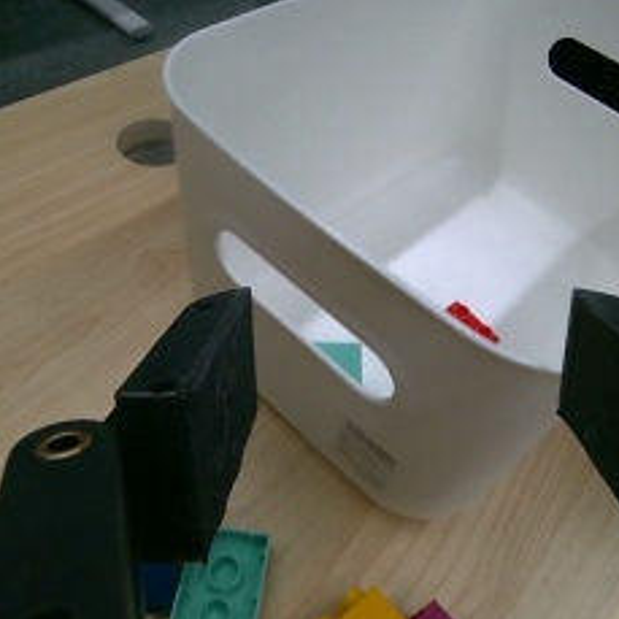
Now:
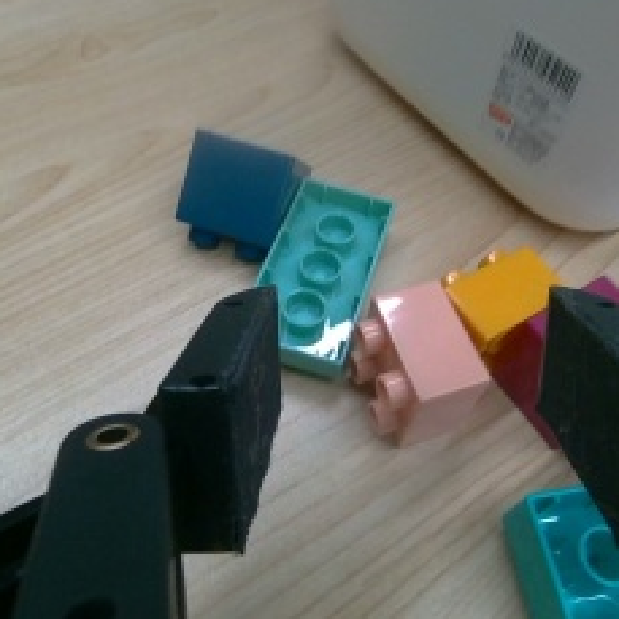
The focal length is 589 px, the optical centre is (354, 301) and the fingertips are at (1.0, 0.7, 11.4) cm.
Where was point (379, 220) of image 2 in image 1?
[259, 550]
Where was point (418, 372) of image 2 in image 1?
out of view
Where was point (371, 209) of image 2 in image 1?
[252, 540]
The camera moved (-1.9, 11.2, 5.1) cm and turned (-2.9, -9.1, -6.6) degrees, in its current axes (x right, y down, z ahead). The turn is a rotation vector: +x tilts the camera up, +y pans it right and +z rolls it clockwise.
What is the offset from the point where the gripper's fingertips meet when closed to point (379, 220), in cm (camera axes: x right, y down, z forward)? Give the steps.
Match in image 1: (259, 550)
Lens distortion: small
Without the rotation = (259, 550) rotated by (2.9, 9.1, 6.6) degrees = (329, 505)
Parallax in y = 505 − 220 = 285 px
Pixels from centre = 505 − 301 = 204 px
Depth = (focal length × move down − pixels from centre × move ahead) ÷ parallax = (589 × 11.2 − 204 × 5.1) ÷ 285 = (6596.8 − 1040.4) ÷ 285 = 5556.4 ÷ 285 = 19.5 cm
Right of the camera = (x − centre x) × depth ÷ focal length = (379 − 354) × 19.5 ÷ 589 = 0.8 cm
Down from the camera = (y − centre y) × depth ÷ focal length = (220 − 301) × 19.5 ÷ 589 = -2.7 cm
Offset = (right, down, depth) − fingertips = (0.8, -2.7, 19.5) − (1.0, 0.7, 11.4) = (-0.2, -3.4, 8.1) cm
Between the fingers? no
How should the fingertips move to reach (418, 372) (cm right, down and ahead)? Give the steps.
Match in image 1: out of view, so can't triangulate
Depth ≈ 14.2 cm
Right of the camera = (x − centre x) × depth ÷ focal length = (418 − 354) × 14.2 ÷ 589 = 1.5 cm
Down from the camera = (y − centre y) × depth ÷ focal length = (372 − 301) × 14.2 ÷ 589 = 1.7 cm
Offset = (right, down, depth) − fingertips = (1.5, 1.7, 14.2) − (1.0, 0.7, 11.4) = (0.5, 1.0, 2.8) cm
Between the fingers? no
